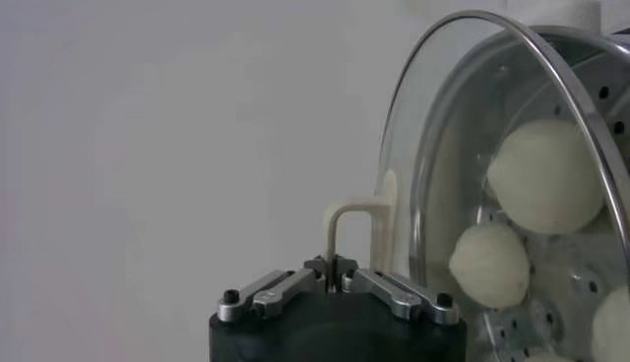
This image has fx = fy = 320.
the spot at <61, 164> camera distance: 48.0 centimetres.
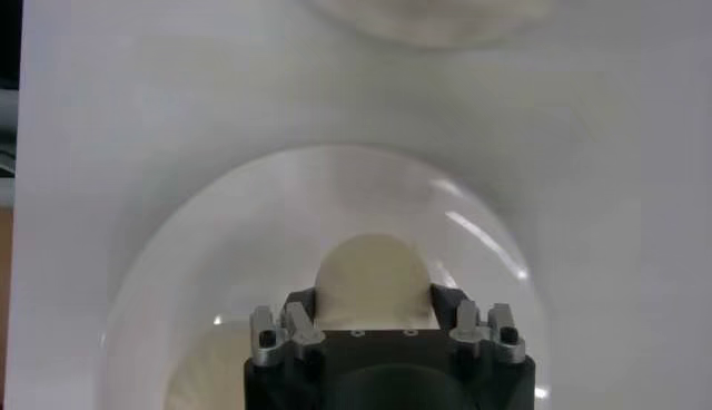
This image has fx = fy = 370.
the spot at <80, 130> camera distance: 25.5 centimetres.
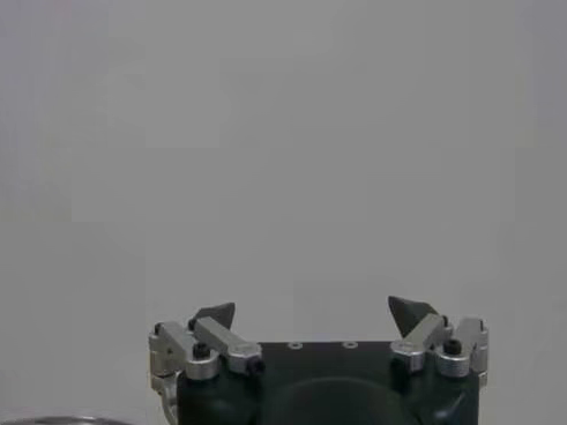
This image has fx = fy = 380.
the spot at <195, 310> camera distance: 56.9 centimetres.
